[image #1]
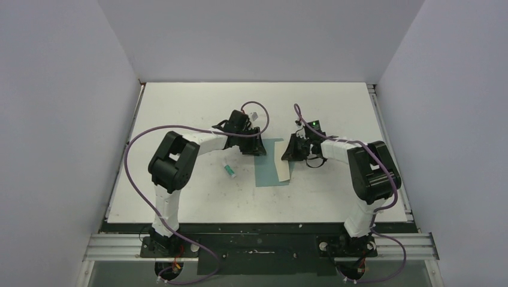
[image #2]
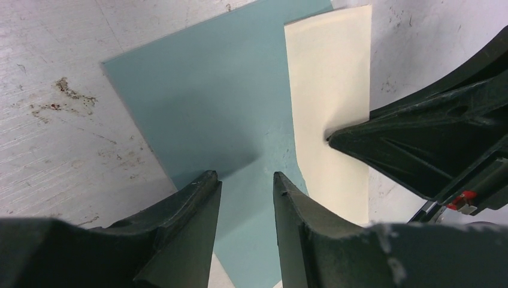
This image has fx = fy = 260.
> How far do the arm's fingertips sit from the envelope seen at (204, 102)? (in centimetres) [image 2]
The envelope seen at (204, 102) lies roughly 4.7 cm from the fingertips.
